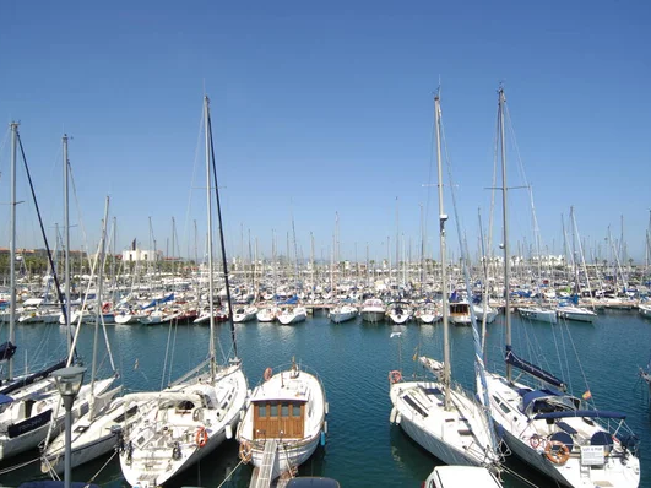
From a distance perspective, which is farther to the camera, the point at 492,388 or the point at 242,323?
the point at 242,323

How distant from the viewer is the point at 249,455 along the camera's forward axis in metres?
16.8

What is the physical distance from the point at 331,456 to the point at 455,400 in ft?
20.8

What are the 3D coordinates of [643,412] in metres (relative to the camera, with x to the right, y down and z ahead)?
(17.96, 9.57, 25.47)

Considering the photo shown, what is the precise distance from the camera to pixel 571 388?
29964 millimetres

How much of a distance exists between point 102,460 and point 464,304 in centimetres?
4889

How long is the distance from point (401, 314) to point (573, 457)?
4451 centimetres

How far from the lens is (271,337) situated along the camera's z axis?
5332cm

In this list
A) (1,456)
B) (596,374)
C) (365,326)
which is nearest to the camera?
(1,456)

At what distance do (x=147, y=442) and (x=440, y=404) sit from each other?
12.8m

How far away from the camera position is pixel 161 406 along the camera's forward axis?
793 inches

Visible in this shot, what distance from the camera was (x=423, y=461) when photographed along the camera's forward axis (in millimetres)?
19795

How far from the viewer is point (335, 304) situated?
2983 inches

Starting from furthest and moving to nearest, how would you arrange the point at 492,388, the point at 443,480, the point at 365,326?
the point at 365,326, the point at 492,388, the point at 443,480

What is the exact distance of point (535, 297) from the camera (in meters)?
80.2

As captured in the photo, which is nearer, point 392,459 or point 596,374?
point 392,459

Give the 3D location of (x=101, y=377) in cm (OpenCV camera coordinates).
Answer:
(-1750, 1041, 3455)

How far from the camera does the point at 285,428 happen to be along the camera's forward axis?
1822 cm

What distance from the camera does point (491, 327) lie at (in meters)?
56.0

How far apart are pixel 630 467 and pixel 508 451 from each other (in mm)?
3910

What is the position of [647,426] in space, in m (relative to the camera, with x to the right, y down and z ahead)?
(16.85, 9.55, 23.53)

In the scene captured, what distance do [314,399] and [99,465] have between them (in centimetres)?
979

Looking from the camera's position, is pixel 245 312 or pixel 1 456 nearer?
pixel 1 456
